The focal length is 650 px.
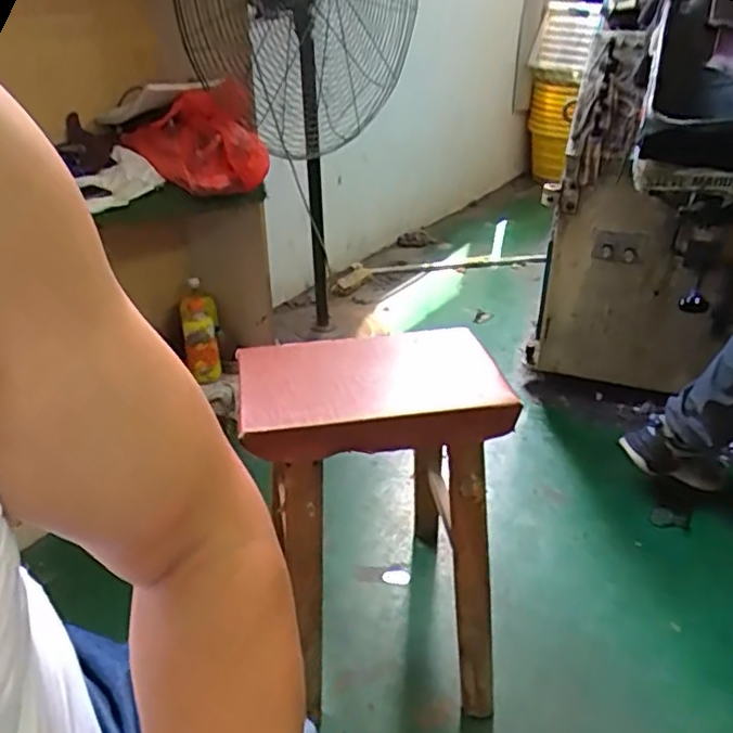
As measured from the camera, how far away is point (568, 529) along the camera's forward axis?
4.429ft

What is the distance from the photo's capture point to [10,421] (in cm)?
22.5

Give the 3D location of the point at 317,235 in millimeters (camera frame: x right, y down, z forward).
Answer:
(-145, -383, 1914)

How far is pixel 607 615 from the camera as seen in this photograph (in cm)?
119.4

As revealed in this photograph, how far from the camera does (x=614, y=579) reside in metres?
1.268

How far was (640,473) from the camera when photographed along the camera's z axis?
1.451 metres

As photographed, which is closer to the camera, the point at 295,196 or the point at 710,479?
the point at 710,479

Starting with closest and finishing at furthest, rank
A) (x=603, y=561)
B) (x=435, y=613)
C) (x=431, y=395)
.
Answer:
(x=431, y=395) → (x=435, y=613) → (x=603, y=561)

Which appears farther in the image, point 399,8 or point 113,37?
point 399,8

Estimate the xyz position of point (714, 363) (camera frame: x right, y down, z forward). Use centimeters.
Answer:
(69.9, -0.5, 131.4)

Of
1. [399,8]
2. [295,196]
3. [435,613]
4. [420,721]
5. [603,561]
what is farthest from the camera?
[295,196]

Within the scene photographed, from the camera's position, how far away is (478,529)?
0.911 metres

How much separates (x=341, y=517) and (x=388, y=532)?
10.8 centimetres

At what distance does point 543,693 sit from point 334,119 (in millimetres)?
1516

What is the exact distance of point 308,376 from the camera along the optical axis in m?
0.925

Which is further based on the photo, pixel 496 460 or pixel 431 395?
pixel 496 460

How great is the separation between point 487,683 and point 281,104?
4.319 feet

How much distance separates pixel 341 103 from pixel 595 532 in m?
1.296

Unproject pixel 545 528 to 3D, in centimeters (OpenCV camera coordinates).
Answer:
(37.0, 33.4, 134.8)

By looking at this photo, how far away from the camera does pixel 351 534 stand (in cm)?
136.0

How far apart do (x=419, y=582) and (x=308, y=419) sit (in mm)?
560

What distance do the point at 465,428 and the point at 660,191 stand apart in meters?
0.878

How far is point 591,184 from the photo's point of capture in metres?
1.593
